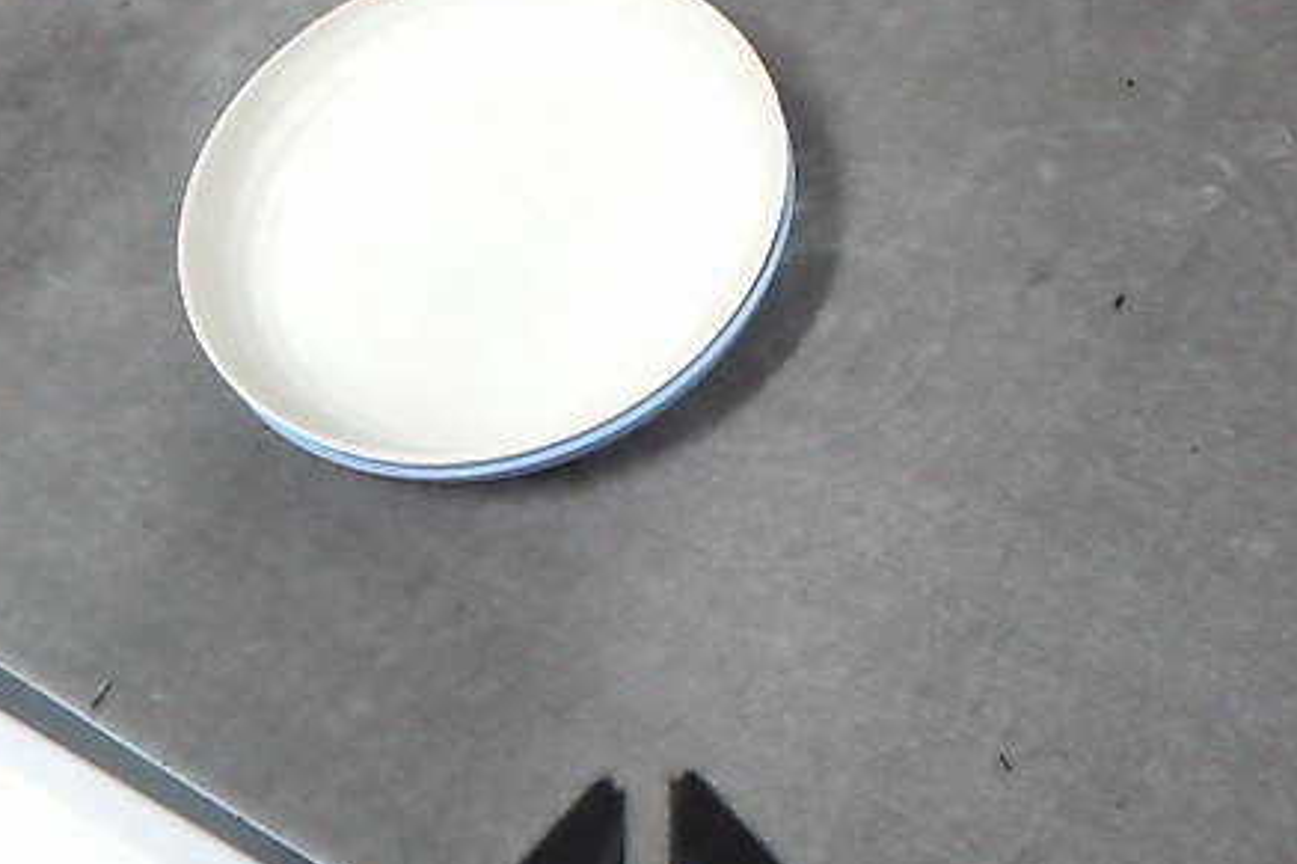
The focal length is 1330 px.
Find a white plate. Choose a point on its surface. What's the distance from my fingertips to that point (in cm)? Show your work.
Where the fingertips would meet: at (651, 822), depth ≈ 12.3 cm
White plate: at (488, 209), depth ≈ 46.1 cm
Forward = object depth - fingertip depth = 46.1 - 12.3 = 33.8 cm
Right of the fingertips ≈ -5.4 cm
Down from the fingertips ≈ -13.0 cm
Straight-line distance = √(forward² + right² + down²) = √(33.8² + (-5.4)² + (-13.0)²) = 36.6 cm
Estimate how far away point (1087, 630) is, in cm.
35.4
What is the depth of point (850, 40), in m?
0.476
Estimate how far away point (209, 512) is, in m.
0.437
